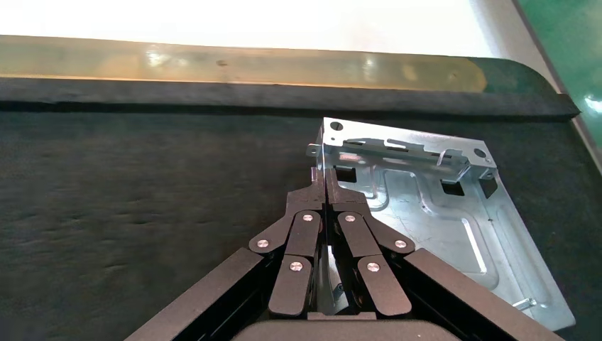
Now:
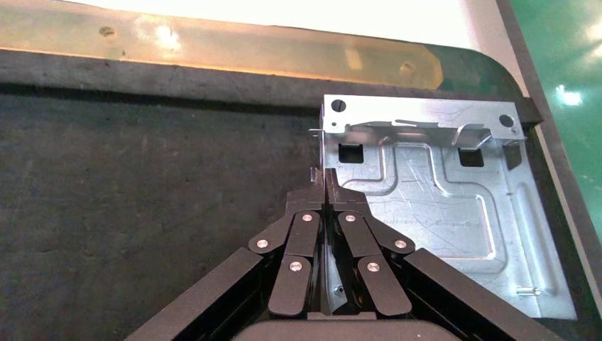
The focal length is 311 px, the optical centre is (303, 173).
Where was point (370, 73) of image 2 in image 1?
[425, 82]
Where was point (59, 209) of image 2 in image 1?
[208, 193]
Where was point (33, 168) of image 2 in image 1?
[185, 164]
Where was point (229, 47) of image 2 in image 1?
[313, 69]
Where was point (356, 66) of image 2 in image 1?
[411, 77]
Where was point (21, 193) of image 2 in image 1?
[180, 182]
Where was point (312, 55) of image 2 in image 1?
[376, 71]
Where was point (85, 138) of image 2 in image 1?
[217, 142]
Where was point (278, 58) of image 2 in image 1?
[351, 75]
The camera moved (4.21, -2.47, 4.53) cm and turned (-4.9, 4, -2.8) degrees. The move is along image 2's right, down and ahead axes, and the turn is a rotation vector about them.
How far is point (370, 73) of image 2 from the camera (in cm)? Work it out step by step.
In image 1: (425, 82)
Lens distortion: small
With the camera's turn undone = (425, 82) rotated by (4.9, -4, 2.8) degrees = (409, 61)
Parallax in x = 409 - 370 = 39 px
Pixels from centre = 409 - 303 = 106 px
Depth = (focal length × move right - pixels from centre × move ahead) / parallax = (311 × 4.21 - 106 × 4.53) / 39 = (1309.31 - 480.18) / 39 = 829.13 / 39 = 21.3 cm
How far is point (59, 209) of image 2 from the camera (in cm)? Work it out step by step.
In image 1: (208, 193)
Lens distortion: small
With the camera's turn undone = (208, 193) rotated by (4.9, -4, 2.8) degrees = (184, 161)
Parallax in x = 184 - 59 = 125 px
Pixels from centre = 184 - 303 = -119 px
Depth = (focal length × move right - pixels from centre × move ahead) / parallax = (311 × 4.21 - (-119) × 4.53) / 125 = (1309.31 - (-539.07)) / 125 = 1848.38 / 125 = 14.8 cm
